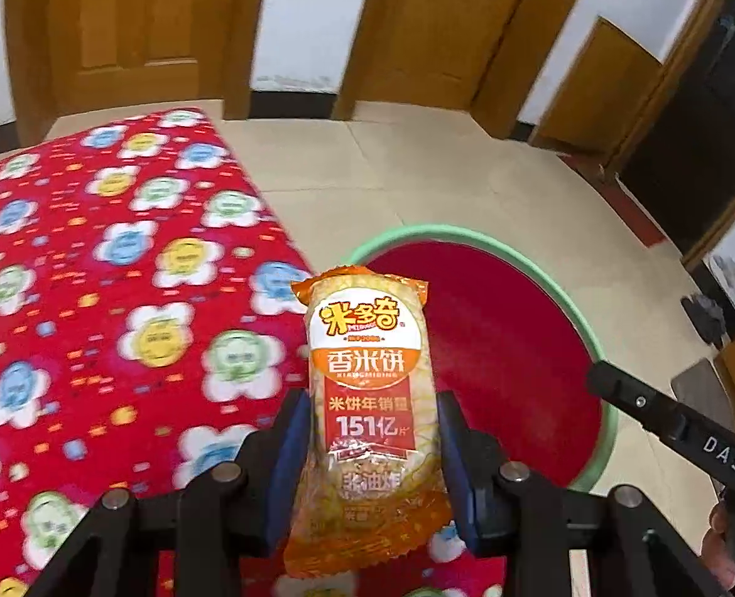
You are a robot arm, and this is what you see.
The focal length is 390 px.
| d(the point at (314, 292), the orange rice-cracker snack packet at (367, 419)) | 4.8 cm |
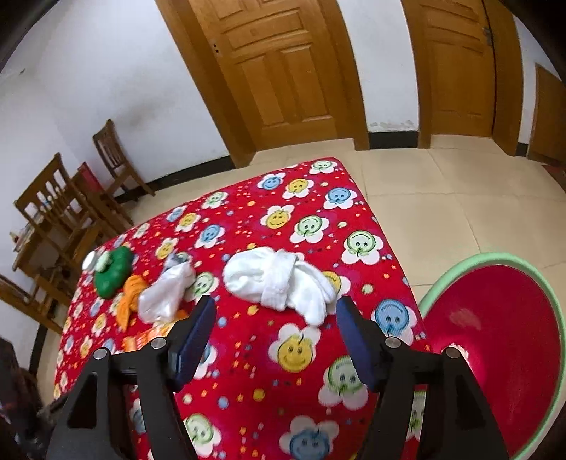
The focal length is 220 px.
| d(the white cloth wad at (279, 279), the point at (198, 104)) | 154.0 cm |
